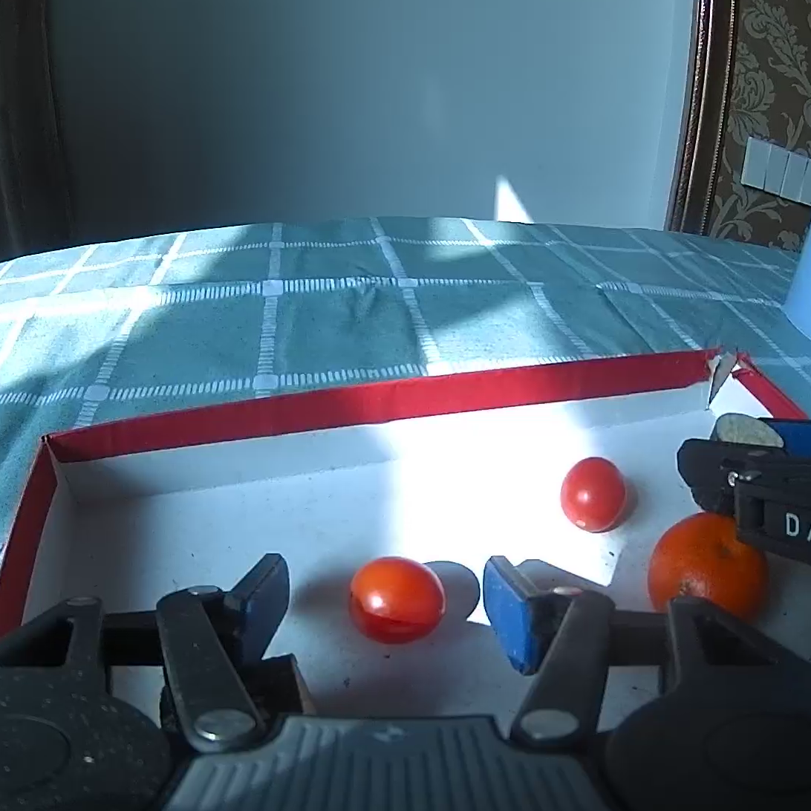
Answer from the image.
In Hebrew reading order, which of the orange at (698, 558) or the red tomato at (396, 595) would be read last?
A: the red tomato
B: the orange

A

Sweeping your gaze from the left side of the picture, which of the red tomato at (396, 595) or the orange at (698, 558) would you notice later?
A: the red tomato
B: the orange

B

